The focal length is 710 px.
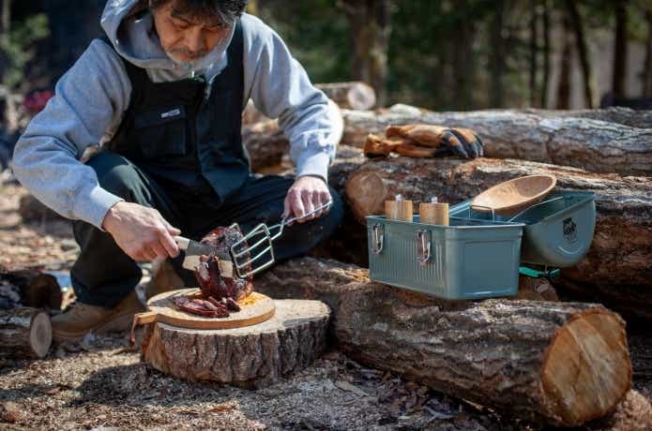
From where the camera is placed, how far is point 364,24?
10.3 metres

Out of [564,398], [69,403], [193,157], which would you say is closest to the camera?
[564,398]

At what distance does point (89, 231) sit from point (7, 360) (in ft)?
2.41

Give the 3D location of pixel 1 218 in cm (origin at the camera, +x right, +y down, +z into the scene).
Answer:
(-345, 3, 757)

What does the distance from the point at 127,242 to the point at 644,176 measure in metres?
2.72

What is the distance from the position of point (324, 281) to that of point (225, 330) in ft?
2.33

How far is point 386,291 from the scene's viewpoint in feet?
10.3

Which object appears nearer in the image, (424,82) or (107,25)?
(107,25)

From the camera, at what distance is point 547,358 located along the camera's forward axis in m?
2.33

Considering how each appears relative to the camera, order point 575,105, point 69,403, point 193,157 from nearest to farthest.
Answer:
point 69,403 < point 193,157 < point 575,105

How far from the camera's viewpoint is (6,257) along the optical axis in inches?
218

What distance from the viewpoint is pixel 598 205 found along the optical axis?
333 cm

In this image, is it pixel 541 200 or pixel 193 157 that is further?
pixel 193 157

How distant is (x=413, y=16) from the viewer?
58.6 ft

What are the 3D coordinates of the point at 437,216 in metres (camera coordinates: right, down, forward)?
(0.43, 0.01, 2.77)

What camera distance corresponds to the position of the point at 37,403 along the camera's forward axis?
2934 millimetres

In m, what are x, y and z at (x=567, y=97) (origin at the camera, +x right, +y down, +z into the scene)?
(5.01, -2.45, 14.81)

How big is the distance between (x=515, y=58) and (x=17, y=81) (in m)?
11.8

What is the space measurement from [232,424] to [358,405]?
20.0 inches

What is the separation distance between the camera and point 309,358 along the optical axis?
3162 mm

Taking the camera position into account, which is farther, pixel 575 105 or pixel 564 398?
pixel 575 105

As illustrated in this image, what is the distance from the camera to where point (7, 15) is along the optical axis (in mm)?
15383

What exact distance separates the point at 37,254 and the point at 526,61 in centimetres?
1617
